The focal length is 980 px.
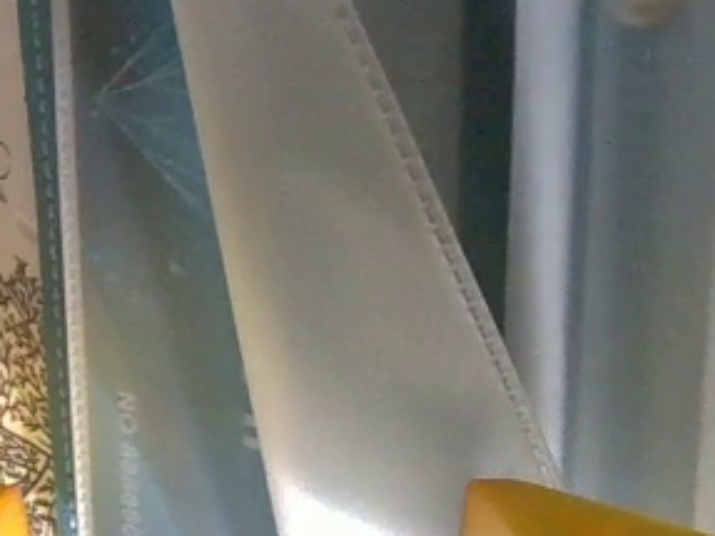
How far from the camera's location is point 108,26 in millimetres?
109

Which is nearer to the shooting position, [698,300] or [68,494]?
[698,300]

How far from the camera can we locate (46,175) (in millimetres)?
126

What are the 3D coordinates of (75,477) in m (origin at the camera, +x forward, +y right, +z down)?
(0.132, -0.038, 0.028)

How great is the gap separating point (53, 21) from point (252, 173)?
4.4 centimetres

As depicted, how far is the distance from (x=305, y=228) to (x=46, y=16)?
0.050 metres

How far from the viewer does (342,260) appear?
0.089 meters

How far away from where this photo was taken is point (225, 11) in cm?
8.2

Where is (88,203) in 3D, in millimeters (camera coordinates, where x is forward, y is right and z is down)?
(118, -33, -8)

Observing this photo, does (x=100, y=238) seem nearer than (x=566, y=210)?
No

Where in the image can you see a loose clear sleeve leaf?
(327, 215)

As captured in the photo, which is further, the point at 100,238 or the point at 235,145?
the point at 100,238

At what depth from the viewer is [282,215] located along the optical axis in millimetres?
88

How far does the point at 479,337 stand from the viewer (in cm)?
9.0

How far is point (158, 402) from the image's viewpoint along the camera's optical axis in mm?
121

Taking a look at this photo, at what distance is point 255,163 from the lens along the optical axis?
87 millimetres

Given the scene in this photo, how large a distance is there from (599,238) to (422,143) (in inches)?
0.73
